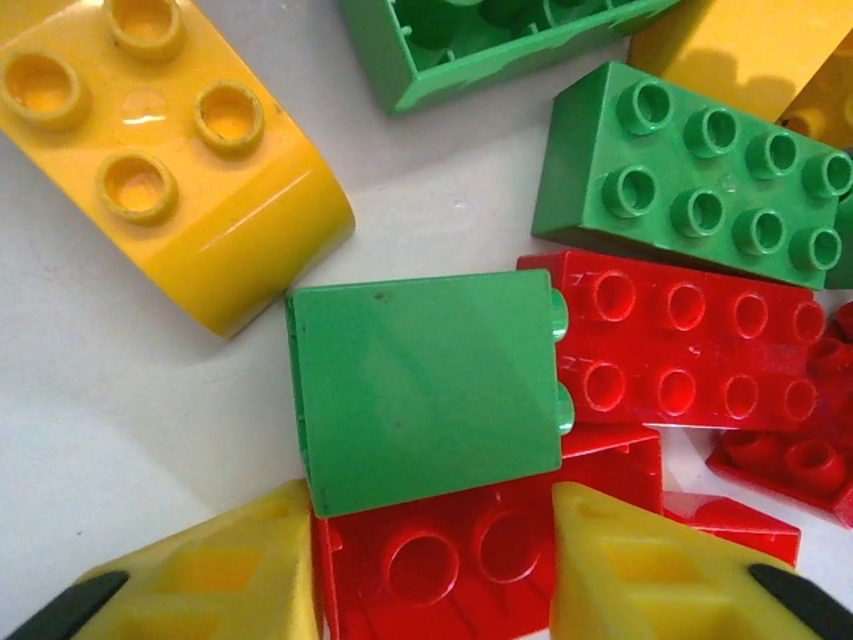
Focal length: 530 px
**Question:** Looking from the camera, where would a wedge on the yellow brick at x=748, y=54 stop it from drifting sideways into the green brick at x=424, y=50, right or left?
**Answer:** left

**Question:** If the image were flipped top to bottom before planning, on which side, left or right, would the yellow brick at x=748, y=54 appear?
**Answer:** right

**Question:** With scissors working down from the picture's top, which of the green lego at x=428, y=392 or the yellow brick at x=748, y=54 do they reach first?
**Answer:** the yellow brick

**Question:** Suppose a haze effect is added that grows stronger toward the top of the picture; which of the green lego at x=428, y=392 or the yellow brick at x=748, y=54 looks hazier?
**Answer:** the yellow brick

